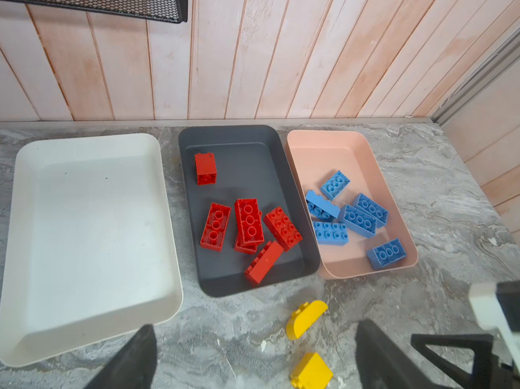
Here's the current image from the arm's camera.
**For this image, determine the depth of the white tray seen at (x=90, y=271).**
14 in

**Along the approach axis, how far is the dark grey tray seen at (x=254, y=173) ahead of the jaws?**
15 in

**How much space is there between your fingertips and the sloped yellow lego seen at (x=312, y=310)?**
12 in

**is the white tray seen at (x=90, y=271) more right than the gripper fingers
(Y/N)**
N

